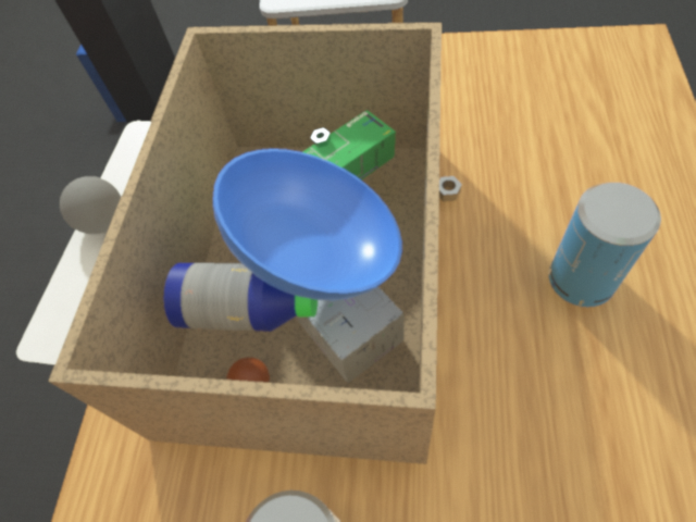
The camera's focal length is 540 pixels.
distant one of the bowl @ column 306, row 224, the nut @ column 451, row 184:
nut
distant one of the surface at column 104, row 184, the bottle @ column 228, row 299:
surface at column 104, row 184
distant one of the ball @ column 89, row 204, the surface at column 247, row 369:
ball @ column 89, row 204
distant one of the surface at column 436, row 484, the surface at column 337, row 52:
surface at column 337, row 52
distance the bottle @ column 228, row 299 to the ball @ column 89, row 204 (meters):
0.265
